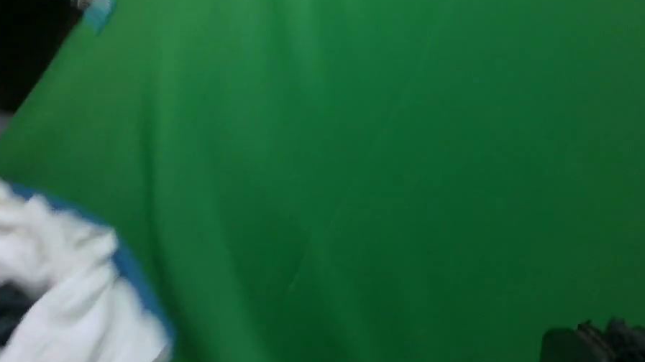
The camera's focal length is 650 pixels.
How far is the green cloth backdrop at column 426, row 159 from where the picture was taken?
661 millimeters

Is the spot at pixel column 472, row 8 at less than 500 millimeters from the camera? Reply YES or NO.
NO

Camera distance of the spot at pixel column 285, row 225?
680 millimeters

